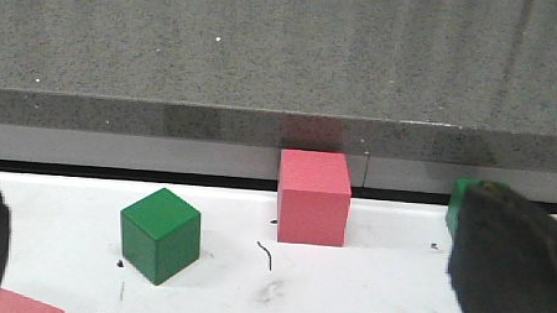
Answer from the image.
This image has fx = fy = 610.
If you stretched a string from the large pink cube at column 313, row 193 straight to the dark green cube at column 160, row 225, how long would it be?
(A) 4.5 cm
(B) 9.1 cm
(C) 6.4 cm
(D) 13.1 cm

D

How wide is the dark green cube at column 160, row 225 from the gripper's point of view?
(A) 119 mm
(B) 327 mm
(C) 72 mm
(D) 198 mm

C

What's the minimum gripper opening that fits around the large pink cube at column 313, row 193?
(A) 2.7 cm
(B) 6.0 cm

B

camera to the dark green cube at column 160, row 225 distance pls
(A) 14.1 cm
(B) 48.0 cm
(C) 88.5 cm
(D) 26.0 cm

B

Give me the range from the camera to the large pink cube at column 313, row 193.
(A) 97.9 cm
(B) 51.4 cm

B

